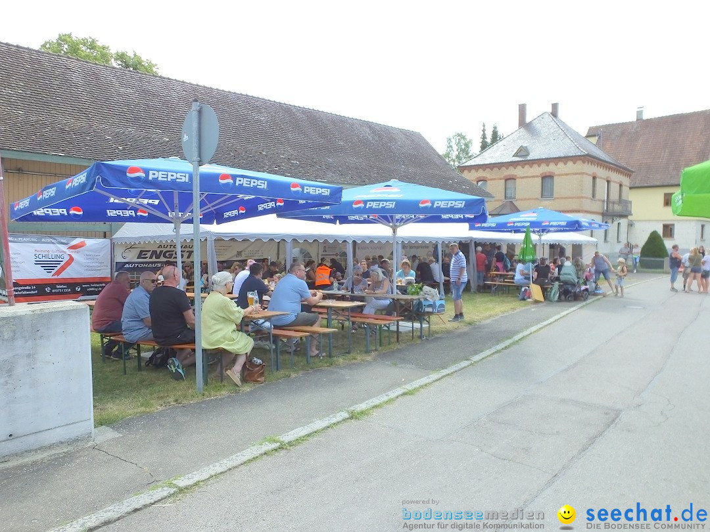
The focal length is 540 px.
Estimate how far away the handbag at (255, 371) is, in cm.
659.4
